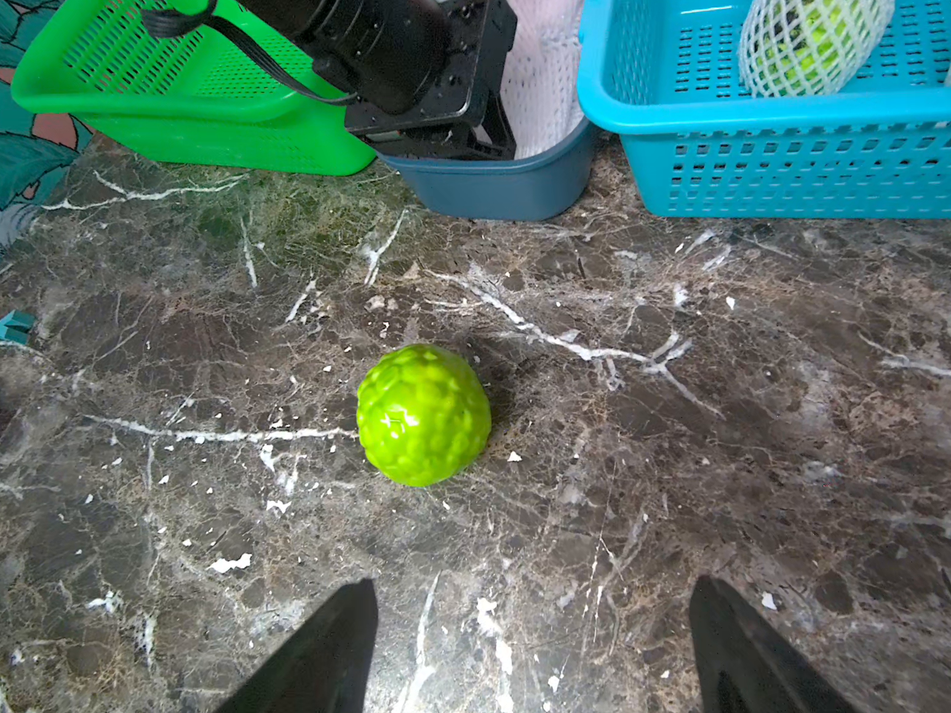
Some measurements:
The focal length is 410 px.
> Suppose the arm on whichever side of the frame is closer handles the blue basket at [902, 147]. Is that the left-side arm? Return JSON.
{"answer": "no"}
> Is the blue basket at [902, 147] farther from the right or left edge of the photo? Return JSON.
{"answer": "left"}
